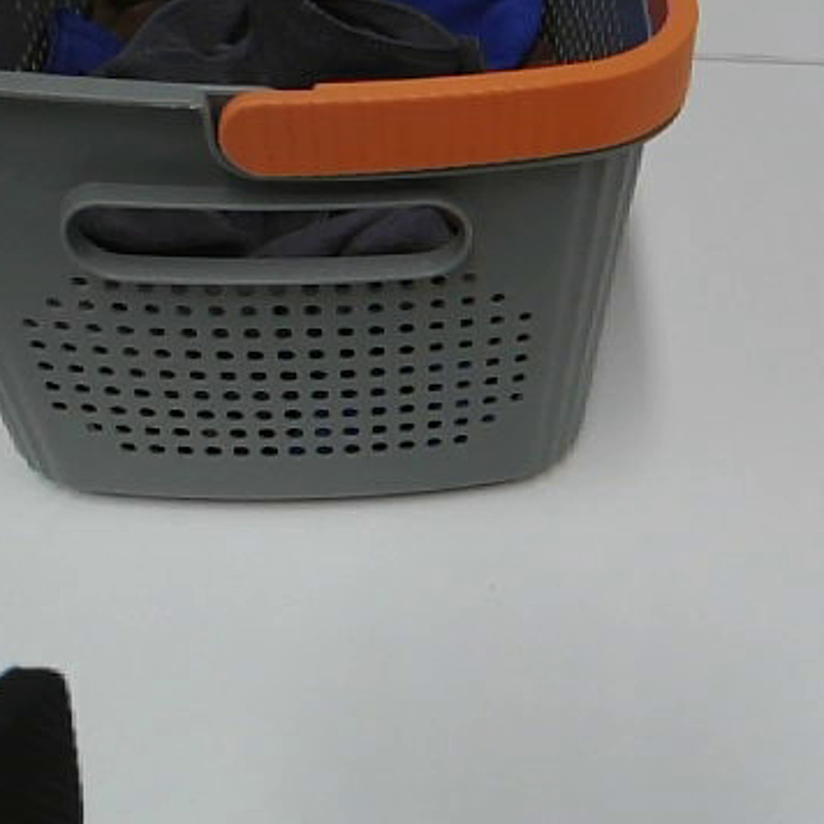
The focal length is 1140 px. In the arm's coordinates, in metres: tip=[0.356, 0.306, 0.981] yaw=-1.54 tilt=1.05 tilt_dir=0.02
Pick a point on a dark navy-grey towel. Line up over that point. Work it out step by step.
Dark navy-grey towel: at (290, 35)
Going straight down, the gripper lands: below the image
Gap right in the image ≈ -0.071 m
Gap up in the image ≈ 0.379 m
Image right, in the arm's axes = (cos(yaw), sin(yaw)) = (cos(-1.54), sin(-1.54)) = (0.031, -1.000)
Image up, in the arm's axes = (-sin(yaw), cos(yaw)) = (1.000, 0.031)
Move = gap right · image right + gap up · image up = -0.071 · (0.031, -1.000) + 0.379 · (1.000, 0.031) = (0.377, 0.083) m
New position = tip + move = (0.356, 0.306) + (0.377, 0.083) = (0.733, 0.389) m
Length of the move = √(0.377² + 0.083²) = 0.386 m
Lined up before moving (within 0.02 m)? 0.386 ≥ 0.02, so no
